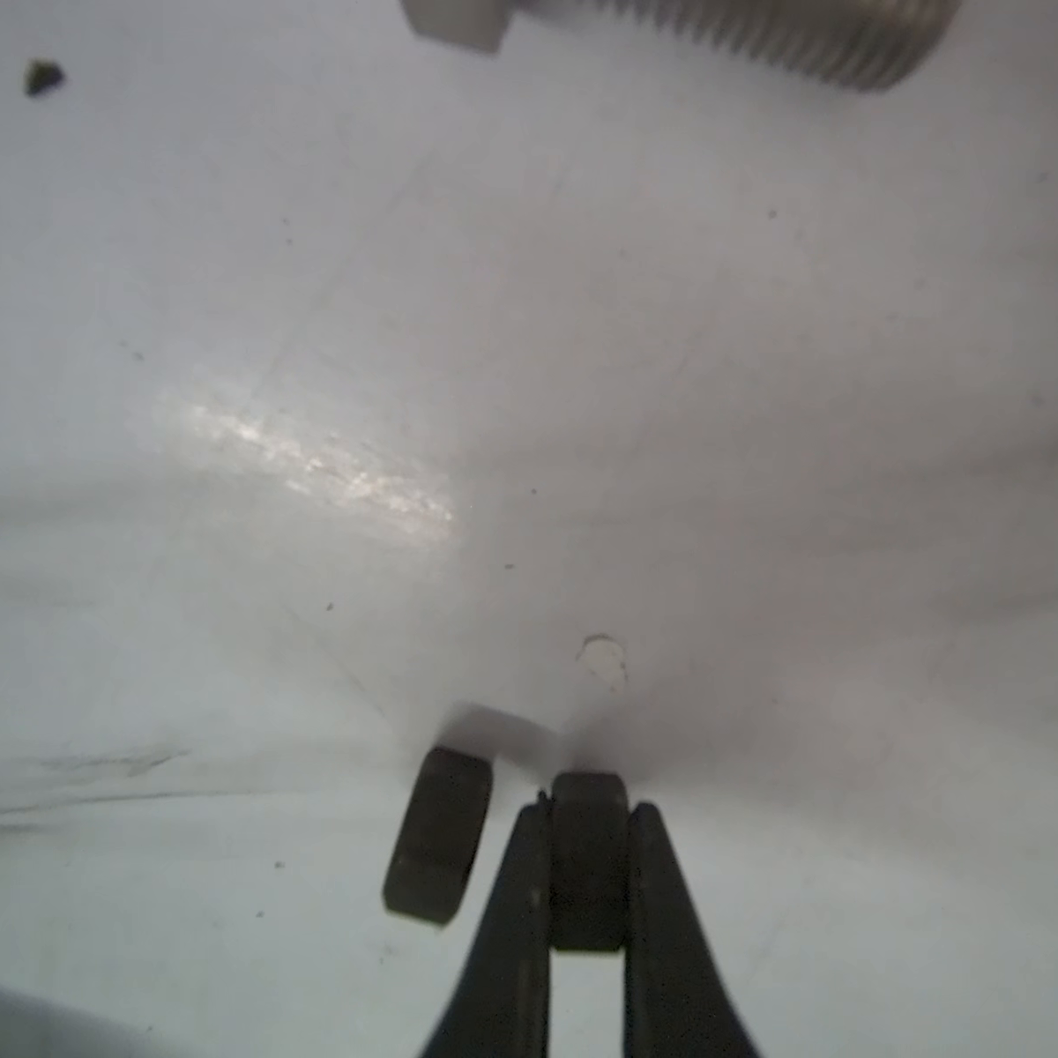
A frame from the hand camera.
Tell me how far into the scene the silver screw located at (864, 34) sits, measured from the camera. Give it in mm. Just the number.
52

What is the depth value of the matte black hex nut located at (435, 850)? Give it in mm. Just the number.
89

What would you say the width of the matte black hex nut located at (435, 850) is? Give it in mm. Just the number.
12

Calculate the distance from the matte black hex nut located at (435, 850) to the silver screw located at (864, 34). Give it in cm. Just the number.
11

